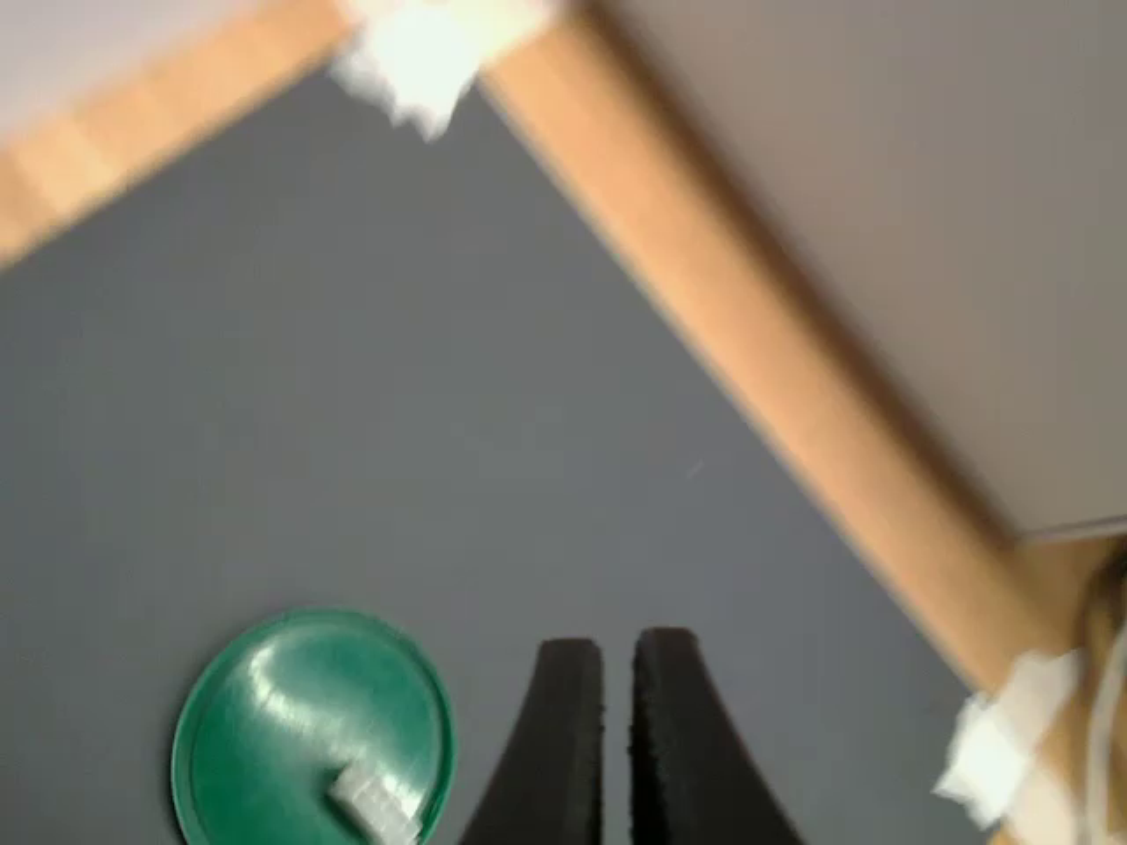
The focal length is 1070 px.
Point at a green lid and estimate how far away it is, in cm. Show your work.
Pixel: (319, 690)
Edges: (176, 727), (453, 727)
Apparent span = 453 − 176 = 277 px
Actual span ≈ 8.2 cm
Depth = focal length × actual span / apparent span = 1070 × 8.2 / 277 = 31.7 cm
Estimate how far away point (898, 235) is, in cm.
38.2
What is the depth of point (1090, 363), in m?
0.36
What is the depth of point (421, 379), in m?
0.36
